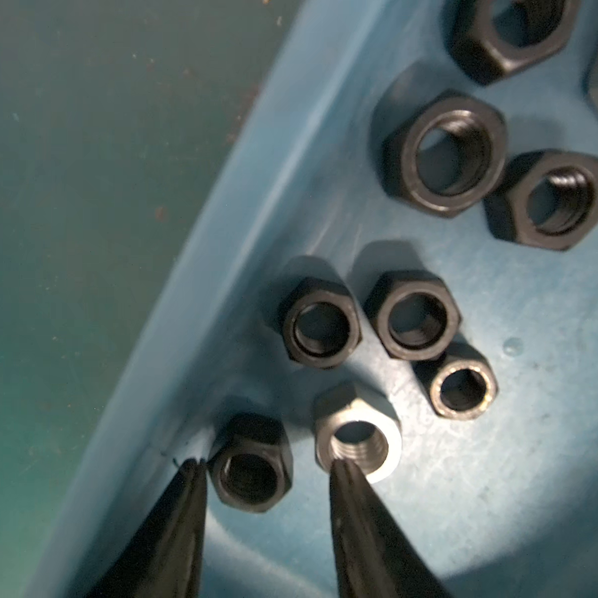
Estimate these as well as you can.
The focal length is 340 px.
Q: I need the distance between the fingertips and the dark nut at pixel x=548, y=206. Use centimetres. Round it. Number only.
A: 10
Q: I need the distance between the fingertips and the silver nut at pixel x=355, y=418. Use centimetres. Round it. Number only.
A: 3
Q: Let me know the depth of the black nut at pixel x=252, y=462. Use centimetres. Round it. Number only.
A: 10
